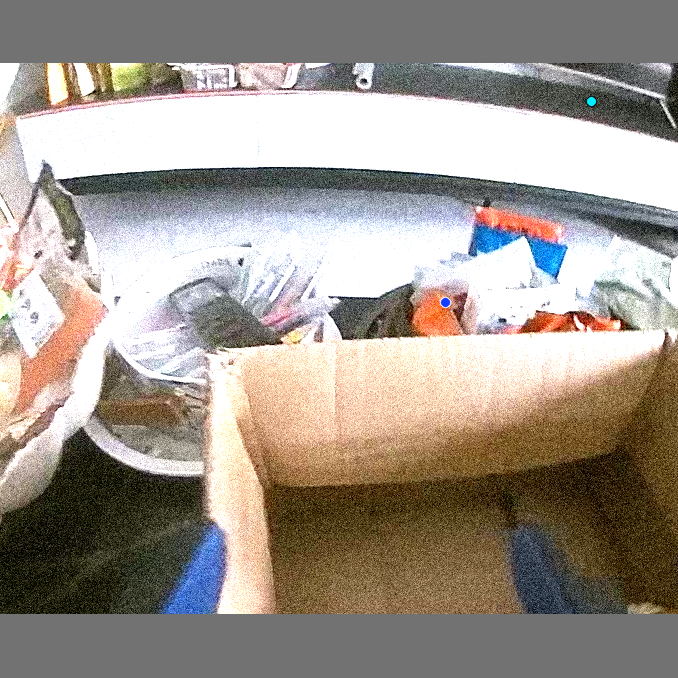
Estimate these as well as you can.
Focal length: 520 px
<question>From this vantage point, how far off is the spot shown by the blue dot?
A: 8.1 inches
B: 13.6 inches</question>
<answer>B</answer>
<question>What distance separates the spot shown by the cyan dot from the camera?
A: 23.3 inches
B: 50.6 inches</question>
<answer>B</answer>
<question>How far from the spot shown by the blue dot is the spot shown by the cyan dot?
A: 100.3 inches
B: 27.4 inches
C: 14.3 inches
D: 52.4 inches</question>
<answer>D</answer>
